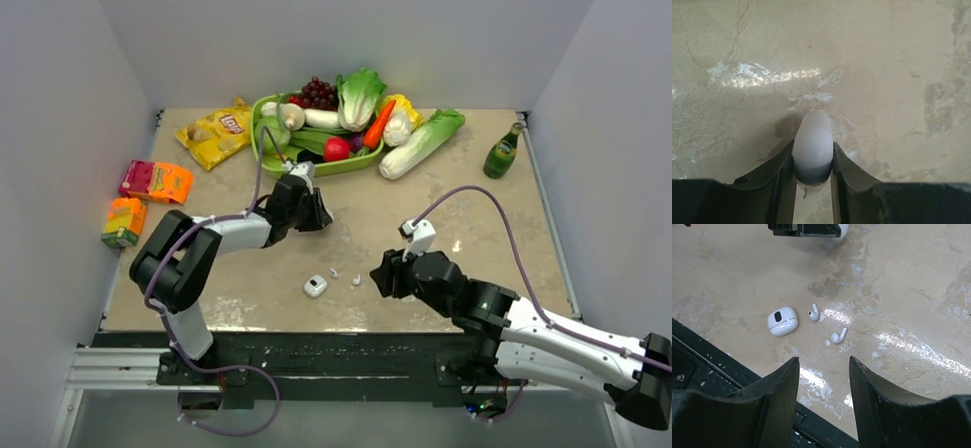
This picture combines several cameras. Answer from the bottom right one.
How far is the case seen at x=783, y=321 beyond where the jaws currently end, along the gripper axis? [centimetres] 13.5 centimetres
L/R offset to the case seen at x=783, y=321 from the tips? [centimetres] left 6.8 centimetres
